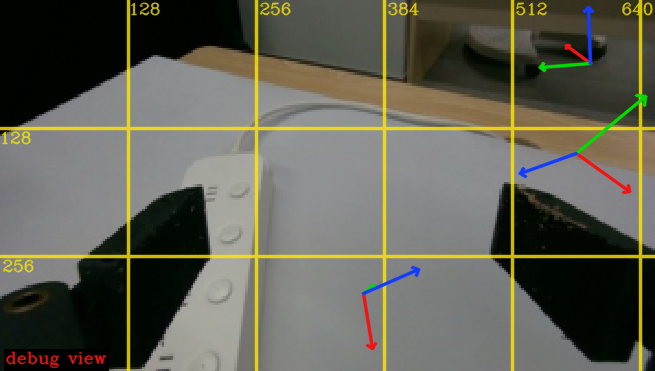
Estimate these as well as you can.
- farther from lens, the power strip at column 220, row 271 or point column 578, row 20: point column 578, row 20
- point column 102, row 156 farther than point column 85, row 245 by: 9 centimetres
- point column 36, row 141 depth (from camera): 41 centimetres
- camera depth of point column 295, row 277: 23 centimetres
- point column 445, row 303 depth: 21 centimetres
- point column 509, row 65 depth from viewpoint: 161 centimetres
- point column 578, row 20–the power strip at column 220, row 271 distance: 138 centimetres
